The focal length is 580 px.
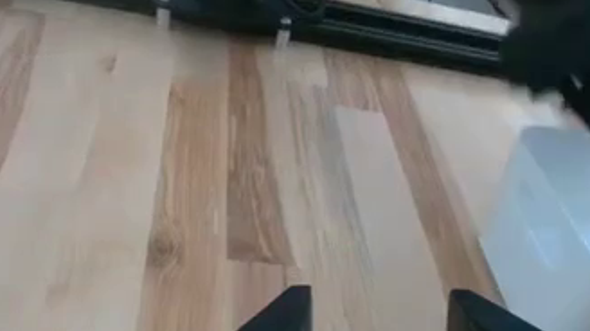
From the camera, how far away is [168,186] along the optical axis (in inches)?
14.42

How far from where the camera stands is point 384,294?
33.3cm

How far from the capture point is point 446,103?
0.541 m

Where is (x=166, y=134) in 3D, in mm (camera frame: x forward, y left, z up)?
(408, 87, 21)

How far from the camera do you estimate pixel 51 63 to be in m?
0.444

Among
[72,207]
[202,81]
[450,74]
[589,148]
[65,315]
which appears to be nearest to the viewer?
[65,315]

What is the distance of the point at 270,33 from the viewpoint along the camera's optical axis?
55.7cm

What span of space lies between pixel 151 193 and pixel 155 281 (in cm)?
7.0

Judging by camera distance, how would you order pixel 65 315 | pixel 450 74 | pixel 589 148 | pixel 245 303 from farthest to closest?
pixel 450 74
pixel 589 148
pixel 245 303
pixel 65 315

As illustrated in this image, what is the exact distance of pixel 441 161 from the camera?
0.461 metres

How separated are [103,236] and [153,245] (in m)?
0.027

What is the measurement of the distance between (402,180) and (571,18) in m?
0.211

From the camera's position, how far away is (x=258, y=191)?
381 mm

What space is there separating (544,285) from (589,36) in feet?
0.463

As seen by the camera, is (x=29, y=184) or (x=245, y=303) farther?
(x=29, y=184)

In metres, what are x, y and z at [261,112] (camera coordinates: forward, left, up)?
(0.456, 0.025, 0.040)

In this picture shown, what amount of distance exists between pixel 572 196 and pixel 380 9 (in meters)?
0.314

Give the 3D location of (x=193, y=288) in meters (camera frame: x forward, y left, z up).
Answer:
(0.308, 0.053, -0.065)

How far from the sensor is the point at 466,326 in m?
0.088

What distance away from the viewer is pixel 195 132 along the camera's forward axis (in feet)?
1.369

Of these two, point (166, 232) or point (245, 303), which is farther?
point (166, 232)

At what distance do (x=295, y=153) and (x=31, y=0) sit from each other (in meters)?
0.271

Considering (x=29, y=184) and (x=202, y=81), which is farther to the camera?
(x=202, y=81)
